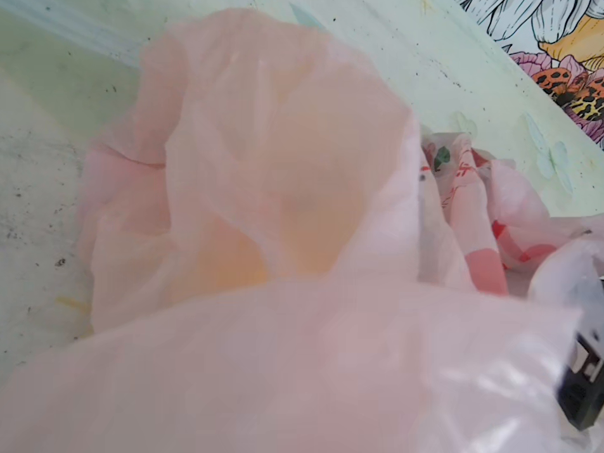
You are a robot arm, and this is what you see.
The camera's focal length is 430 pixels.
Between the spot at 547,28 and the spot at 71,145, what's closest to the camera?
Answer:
the spot at 71,145
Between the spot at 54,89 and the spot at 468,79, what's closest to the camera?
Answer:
the spot at 54,89
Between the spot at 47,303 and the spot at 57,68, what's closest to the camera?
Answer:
the spot at 47,303
